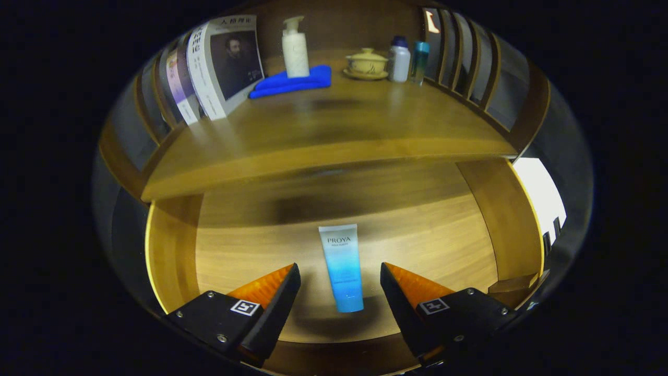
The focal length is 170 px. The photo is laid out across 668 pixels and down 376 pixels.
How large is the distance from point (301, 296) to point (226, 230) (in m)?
0.154

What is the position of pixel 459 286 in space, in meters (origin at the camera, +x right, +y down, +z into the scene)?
(0.169, 0.148, 0.159)

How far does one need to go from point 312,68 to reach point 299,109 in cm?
20.2

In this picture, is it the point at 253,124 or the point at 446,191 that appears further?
the point at 446,191

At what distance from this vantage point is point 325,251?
190 millimetres

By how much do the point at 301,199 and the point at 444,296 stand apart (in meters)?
0.216

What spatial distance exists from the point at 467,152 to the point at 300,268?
24.1 cm

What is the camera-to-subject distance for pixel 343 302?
0.147 metres

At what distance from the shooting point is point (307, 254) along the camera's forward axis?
199 mm

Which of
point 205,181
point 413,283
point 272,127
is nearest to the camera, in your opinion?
point 413,283

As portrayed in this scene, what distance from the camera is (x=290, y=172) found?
0.401ft

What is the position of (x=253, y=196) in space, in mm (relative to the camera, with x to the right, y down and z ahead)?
(-134, 2, 244)

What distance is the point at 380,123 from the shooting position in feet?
0.507

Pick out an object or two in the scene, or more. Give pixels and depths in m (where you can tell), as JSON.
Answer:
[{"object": "single tube", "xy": [342, 266], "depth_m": 0.176}, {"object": "white pump bottle", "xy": [295, 49]}, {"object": "saucer", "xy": [367, 76], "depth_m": 0.232}, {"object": "folded blue cloth", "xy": [313, 79], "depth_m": 0.213}, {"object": "slim teal bottle", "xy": [419, 61]}, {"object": "open drawer", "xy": [173, 261]}]

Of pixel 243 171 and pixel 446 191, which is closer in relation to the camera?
pixel 243 171

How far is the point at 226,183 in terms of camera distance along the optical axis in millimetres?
120

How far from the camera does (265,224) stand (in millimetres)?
221

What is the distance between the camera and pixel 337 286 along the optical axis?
0.160 meters
